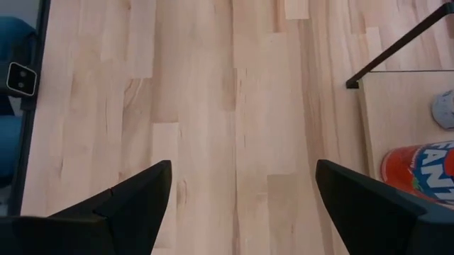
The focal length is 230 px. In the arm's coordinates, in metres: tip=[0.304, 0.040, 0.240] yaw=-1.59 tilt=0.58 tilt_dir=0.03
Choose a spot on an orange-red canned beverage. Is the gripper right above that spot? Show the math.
Orange-red canned beverage: pixel (416, 171)
Spot straight below the gripper: (237, 176)
Gap right in the picture ≈ 0.189 m
Gap up in the picture ≈ 0.005 m
Picture right, in the arm's axes = (cos(yaw), sin(yaw)) = (cos(-1.59), sin(-1.59)) = (-0.019, -1.000)
Picture up, in the arm's axes = (-sin(yaw), cos(yaw)) = (1.000, -0.019)
Move = gap right × picture right + gap up × picture up = 0.189 × (-0.019, -1.000) + 0.005 × (1.000, -0.019) = (0.001, -0.189) m
Target = tip + move = (0.304, 0.040) + (0.001, -0.189) = (0.305, -0.149) m
Length of the move = √(0.001² + (-0.189)²) = 0.189 m
Lined up (within 0.02 m)? 0.189 ≥ 0.02, so no
